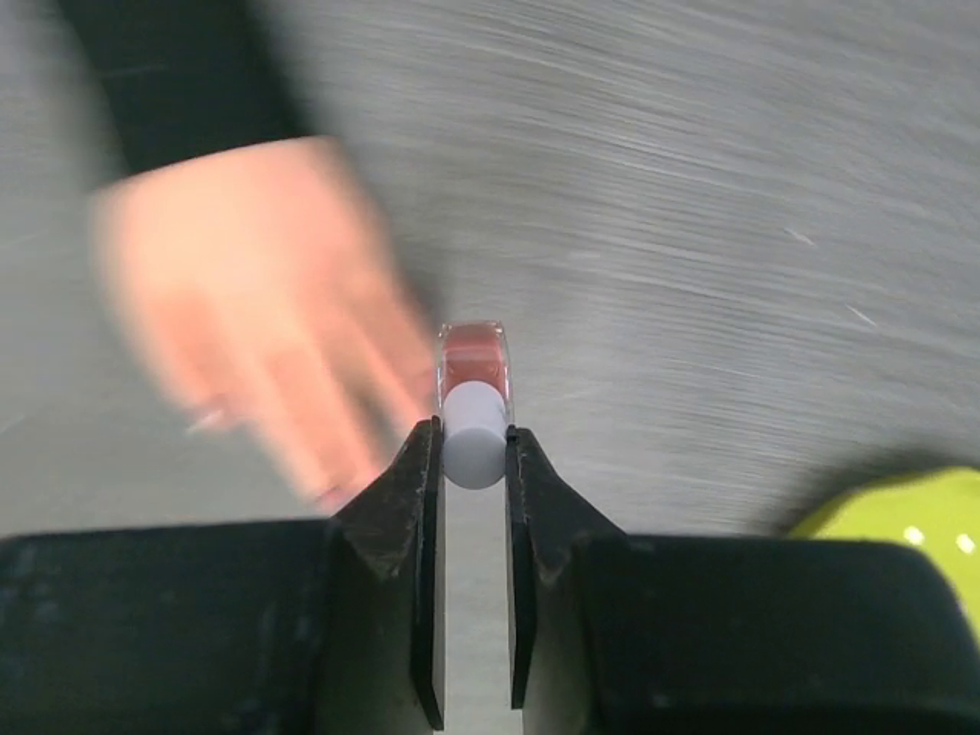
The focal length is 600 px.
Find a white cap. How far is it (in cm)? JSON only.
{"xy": [475, 406], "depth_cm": 14.0}
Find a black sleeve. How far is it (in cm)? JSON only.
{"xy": [189, 75], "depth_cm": 18.1}
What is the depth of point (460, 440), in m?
0.13
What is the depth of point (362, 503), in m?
0.09
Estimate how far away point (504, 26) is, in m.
0.23
